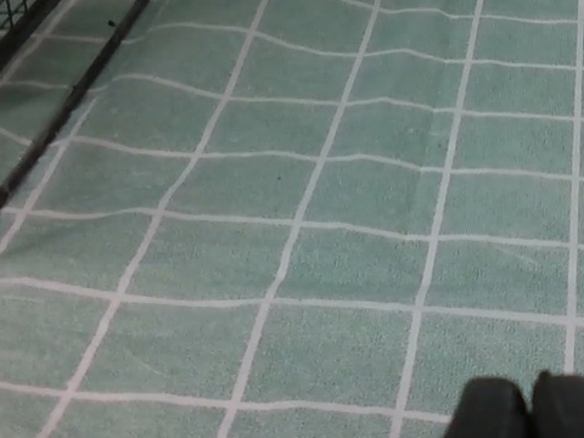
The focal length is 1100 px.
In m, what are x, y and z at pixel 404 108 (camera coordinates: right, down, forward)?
(0.044, -0.043, 0.430)

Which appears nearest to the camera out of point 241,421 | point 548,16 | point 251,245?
point 241,421

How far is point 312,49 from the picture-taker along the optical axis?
470 mm

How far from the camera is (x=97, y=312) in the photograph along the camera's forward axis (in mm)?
350

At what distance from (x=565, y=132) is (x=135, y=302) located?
0.171 meters

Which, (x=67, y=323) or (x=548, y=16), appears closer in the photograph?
(x=67, y=323)

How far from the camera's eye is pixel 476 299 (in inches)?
13.39

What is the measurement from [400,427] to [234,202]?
0.382 feet

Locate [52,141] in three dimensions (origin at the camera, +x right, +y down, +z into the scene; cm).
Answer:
(-8.7, -2.9, 42.5)

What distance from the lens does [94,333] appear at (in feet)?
1.125

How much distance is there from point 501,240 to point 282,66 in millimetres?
142

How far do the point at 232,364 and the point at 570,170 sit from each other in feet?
0.473

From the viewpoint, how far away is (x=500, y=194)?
0.381m

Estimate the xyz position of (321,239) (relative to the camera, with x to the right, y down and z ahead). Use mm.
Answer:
(10, 7, 369)

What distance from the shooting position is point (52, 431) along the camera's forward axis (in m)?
0.314

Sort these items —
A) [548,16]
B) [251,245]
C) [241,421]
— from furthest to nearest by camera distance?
[548,16]
[251,245]
[241,421]

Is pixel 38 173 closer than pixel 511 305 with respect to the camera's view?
No

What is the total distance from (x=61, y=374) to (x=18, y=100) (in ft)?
0.498

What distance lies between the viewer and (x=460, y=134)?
41.3cm

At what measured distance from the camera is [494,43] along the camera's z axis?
466 mm

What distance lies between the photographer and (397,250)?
36.2cm

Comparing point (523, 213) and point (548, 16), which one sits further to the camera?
point (548, 16)

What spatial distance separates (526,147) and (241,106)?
113mm
